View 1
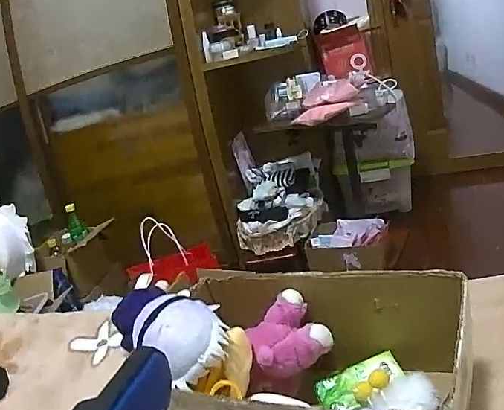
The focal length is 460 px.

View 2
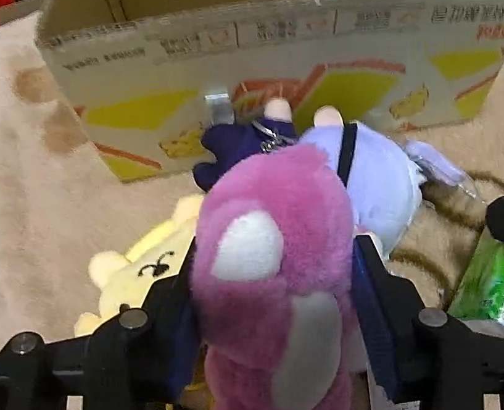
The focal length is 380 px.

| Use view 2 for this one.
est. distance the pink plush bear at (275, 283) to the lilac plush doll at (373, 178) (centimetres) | 9 |
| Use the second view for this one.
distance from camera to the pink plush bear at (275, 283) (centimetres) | 10 |
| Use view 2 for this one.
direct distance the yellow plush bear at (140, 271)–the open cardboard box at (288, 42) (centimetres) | 11 |
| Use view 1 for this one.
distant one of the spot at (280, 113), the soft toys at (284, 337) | spot at (280, 113) |
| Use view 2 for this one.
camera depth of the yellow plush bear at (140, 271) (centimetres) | 14 |
